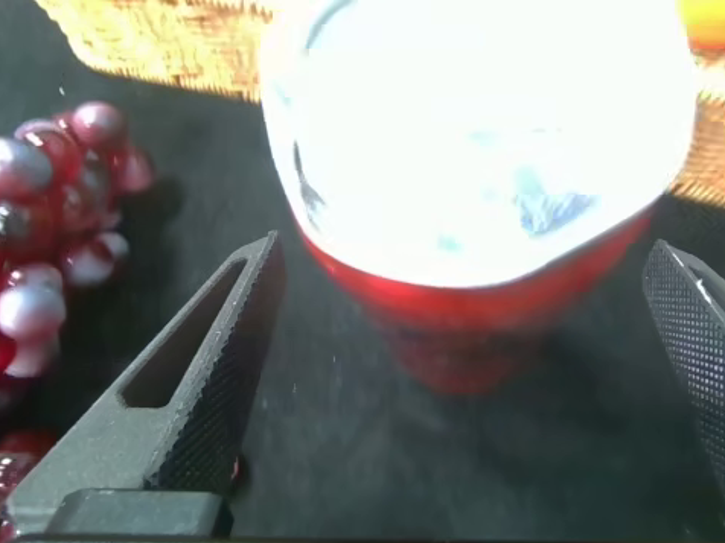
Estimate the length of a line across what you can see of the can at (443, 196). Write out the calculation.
Actual span ≈ 4.3 cm
Endpoints: (287, 196), (657, 196)
Span in pixels = 657 - 287 = 370 px
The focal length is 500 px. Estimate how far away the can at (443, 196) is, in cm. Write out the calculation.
Depth = focal length * actual span / span in pixels = 500 * 4.3 / 370 = 5.8 cm
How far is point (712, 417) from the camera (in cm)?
9.4
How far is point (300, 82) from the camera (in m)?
0.061
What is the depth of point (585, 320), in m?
0.194
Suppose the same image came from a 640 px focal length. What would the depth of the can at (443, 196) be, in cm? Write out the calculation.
Depth = focal length * actual span / span in pixels = 640 * 4.3 / 370 = 7.4 cm
